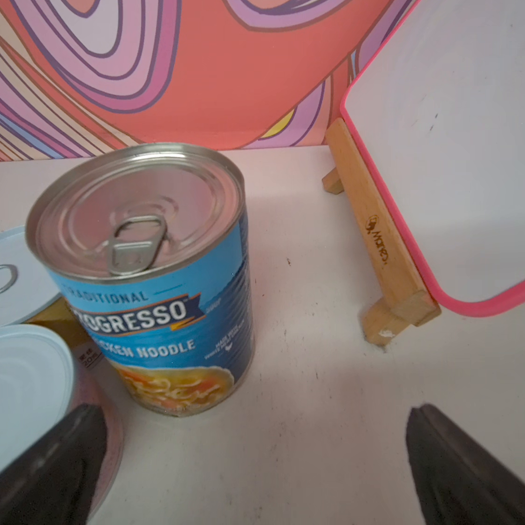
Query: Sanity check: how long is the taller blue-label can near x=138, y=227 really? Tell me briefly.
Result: Lengthwise, the taller blue-label can near x=138, y=227 comes in at around 13.0cm.
